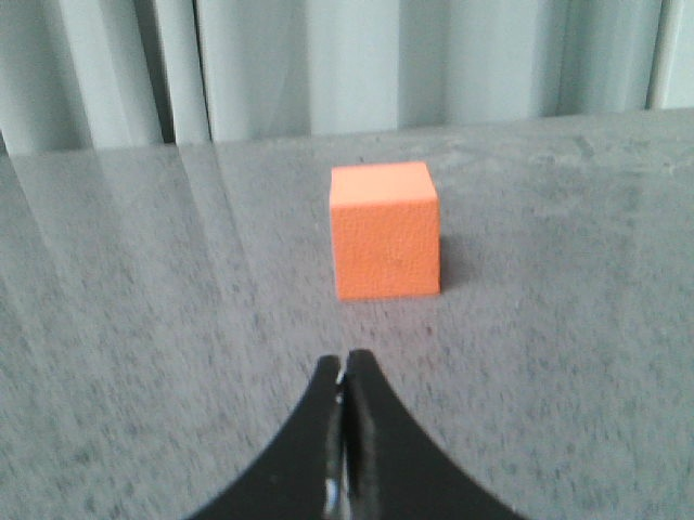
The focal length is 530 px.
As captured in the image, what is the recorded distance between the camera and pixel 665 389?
22.8 centimetres

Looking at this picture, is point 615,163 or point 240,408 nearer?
point 240,408

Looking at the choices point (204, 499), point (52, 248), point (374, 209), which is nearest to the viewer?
point (204, 499)

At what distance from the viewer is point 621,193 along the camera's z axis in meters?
0.42

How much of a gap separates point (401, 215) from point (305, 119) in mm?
400

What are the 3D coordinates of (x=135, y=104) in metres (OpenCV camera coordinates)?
(-0.247, -0.170, 0.638)

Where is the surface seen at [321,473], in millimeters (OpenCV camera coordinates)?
(-3, 30, 70)

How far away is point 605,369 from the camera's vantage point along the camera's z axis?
0.24m

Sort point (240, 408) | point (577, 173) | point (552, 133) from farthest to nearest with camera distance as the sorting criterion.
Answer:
point (552, 133), point (577, 173), point (240, 408)

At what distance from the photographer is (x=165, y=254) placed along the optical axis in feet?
1.26

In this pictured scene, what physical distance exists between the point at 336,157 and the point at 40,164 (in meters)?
0.34

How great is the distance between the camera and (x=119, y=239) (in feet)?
1.36

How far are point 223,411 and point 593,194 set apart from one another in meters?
0.33

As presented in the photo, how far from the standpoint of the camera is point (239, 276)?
1.138ft

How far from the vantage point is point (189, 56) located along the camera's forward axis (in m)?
0.61

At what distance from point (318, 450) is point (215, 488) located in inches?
5.74

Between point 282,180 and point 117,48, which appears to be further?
point 117,48

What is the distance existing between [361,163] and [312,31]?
17.7cm

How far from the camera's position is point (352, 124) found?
0.65m

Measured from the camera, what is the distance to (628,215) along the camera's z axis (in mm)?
385

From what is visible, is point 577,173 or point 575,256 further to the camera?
point 577,173

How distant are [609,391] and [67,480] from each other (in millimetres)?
223

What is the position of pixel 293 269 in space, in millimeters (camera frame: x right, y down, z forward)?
(-33, 14, 351)
